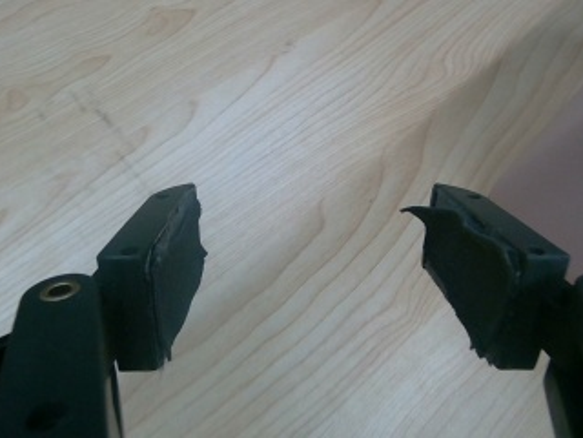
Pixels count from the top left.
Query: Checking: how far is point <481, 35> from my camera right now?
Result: about 306 millimeters
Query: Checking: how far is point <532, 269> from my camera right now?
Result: about 73 millimeters
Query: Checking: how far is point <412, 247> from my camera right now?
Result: about 225 millimeters
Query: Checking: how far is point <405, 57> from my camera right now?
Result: about 283 millimeters
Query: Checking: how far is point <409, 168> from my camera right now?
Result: about 246 millimeters
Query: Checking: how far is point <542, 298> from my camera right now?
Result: about 75 millimeters
